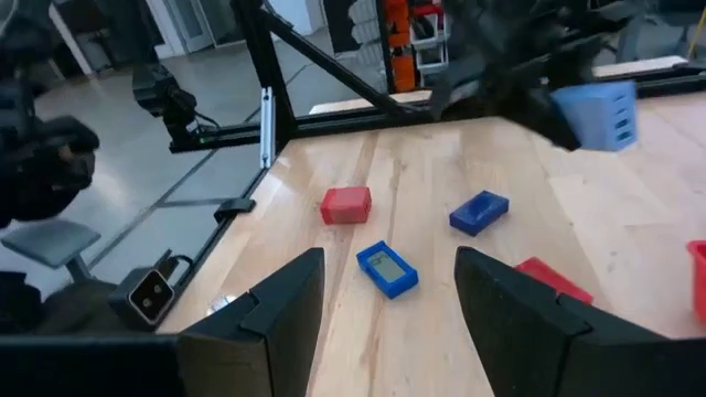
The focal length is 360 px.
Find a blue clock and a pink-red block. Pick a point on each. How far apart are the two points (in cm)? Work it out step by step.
Blue clock: at (386, 268), depth ~ 35.4 cm
Pink-red block: at (346, 204), depth ~ 43.7 cm
Offset across the image ~ 7.4 cm
Depth offset = 43.7 - 35.4 = 8.3 cm
Distance = sqrt(offset across the image**2 + depth offset**2) = sqrt(7.4**2 + 8.3**2) = 11.1 cm
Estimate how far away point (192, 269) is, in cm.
43.2
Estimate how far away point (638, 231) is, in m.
0.34
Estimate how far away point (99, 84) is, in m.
4.94
